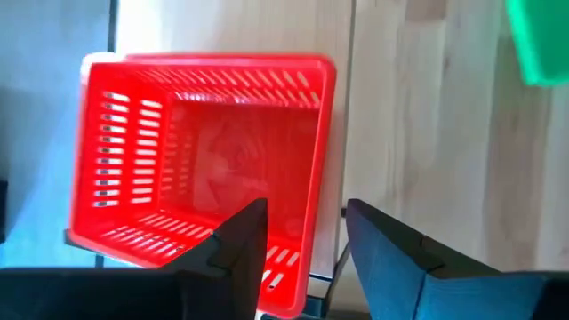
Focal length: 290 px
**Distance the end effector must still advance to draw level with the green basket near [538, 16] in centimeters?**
17.1 centimetres

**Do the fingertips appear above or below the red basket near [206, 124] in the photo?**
Below

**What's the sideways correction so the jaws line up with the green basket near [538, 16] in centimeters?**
Right: 20.0 centimetres

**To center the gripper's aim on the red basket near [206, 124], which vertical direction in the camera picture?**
Up

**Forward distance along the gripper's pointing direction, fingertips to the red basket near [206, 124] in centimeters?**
10.6 centimetres

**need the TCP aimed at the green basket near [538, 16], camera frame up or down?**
Up

